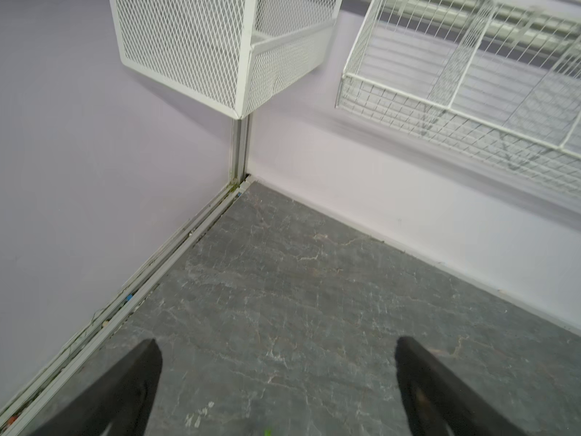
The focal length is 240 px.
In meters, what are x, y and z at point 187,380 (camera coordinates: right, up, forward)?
(-0.136, -0.199, 0.313)

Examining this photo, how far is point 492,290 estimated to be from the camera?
539 mm

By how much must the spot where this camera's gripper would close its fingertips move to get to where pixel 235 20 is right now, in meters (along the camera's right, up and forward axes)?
(-0.035, 0.195, 0.094)

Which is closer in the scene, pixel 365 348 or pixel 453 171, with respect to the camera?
pixel 365 348

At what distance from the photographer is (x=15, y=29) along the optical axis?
178 millimetres

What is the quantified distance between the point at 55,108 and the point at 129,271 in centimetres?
26.8

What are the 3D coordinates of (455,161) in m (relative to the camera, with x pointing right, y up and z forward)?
(0.294, 0.095, 0.465)

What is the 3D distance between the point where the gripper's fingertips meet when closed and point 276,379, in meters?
0.292

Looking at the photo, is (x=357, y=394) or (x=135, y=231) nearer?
(x=357, y=394)

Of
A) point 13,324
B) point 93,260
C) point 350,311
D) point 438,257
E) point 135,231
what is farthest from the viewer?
point 438,257

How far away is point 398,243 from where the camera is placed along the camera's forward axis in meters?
0.574

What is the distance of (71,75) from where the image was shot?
0.224m

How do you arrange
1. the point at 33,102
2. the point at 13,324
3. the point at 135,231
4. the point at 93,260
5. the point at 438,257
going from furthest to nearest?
the point at 438,257 > the point at 135,231 > the point at 93,260 > the point at 13,324 > the point at 33,102

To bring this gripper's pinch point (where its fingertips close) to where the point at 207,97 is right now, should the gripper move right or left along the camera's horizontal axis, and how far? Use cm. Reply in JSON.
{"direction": "left", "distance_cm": 7.1}

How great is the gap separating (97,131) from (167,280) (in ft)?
0.754

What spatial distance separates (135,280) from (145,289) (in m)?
0.054

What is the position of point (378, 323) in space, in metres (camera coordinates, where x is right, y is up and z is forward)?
(0.147, -0.168, 0.432)

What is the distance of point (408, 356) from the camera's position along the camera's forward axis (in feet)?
0.290

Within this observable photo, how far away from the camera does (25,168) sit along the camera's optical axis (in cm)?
21.7

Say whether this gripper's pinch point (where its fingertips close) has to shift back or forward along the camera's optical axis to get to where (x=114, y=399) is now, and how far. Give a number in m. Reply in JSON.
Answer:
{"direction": "back", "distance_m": 0.027}

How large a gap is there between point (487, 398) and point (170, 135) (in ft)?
2.009

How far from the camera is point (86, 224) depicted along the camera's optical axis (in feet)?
0.981

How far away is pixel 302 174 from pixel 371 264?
23.9 centimetres

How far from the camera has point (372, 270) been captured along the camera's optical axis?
50.6 centimetres

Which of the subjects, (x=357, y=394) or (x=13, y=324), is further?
(x=357, y=394)

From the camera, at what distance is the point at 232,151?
576 millimetres

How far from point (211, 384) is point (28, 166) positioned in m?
0.311
